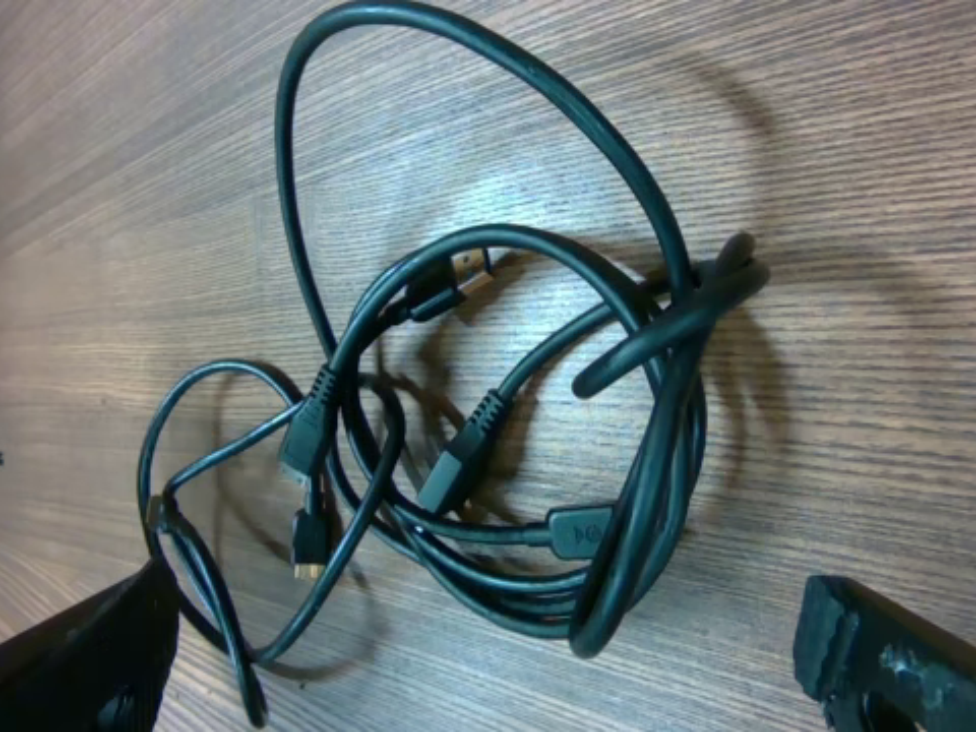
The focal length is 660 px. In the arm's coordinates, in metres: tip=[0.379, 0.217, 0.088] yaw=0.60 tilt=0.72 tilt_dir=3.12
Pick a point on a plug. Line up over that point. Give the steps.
Plug: pixel (452, 480)
Spot straight below the gripper: (636, 529)
Error right in the image ≈ -0.080 m
Error up in the image ≈ -0.007 m (measured in the arm's xy plane; from this camera angle, the point appears above the landing spot)
Image right, in the arm's axes = (cos(yaw), sin(yaw)) = (cos(0.60), sin(0.60)) = (0.825, 0.565)
Image up, in the arm's axes = (-sin(yaw), cos(yaw)) = (-0.565, 0.825)
Move = error right × image right + error up × image up = -0.080 × (0.825, 0.565) + (-0.007) × (-0.565, 0.825) = (-0.062, -0.051) m
Goal = tip + move = (0.379, 0.217) + (-0.062, -0.051) = (0.317, 0.166) m
Distance to move = √((-0.062)² + (-0.051)²) = 0.080 m
Lined up before moving (within 0.02 m)? 0.080 ≥ 0.02, so no
